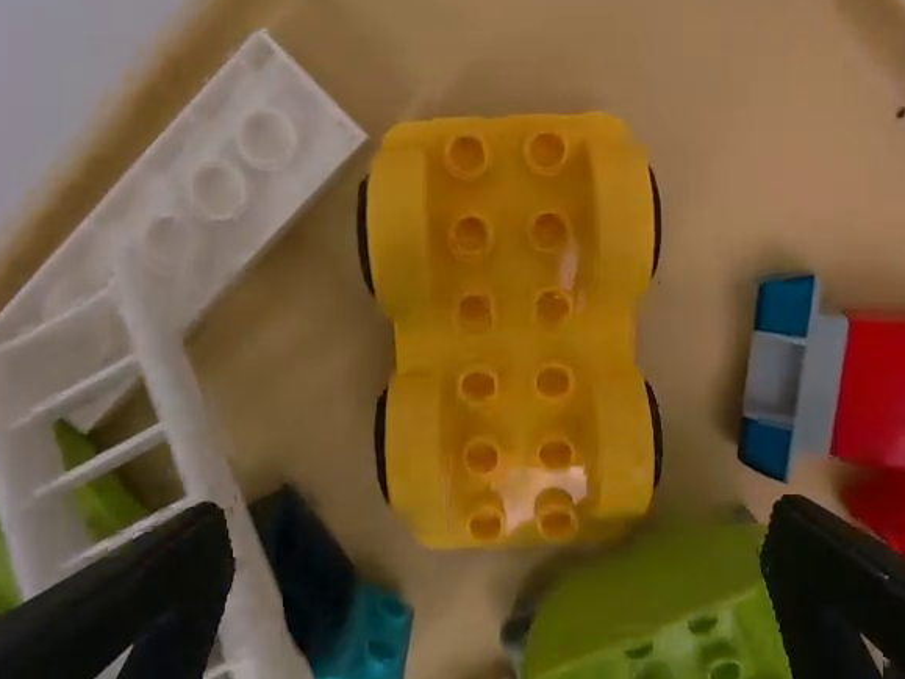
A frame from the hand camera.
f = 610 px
If the blue block at pixel column 783, row 310 were slid sideways to the nearer side edge of the photo, which edge would it reach, right or left? right
If the blue block at pixel column 783, row 310 tows the longer yellow-orange block at pixel column 511, row 227 behind it, which way is the pair heading in the image, right or left? right
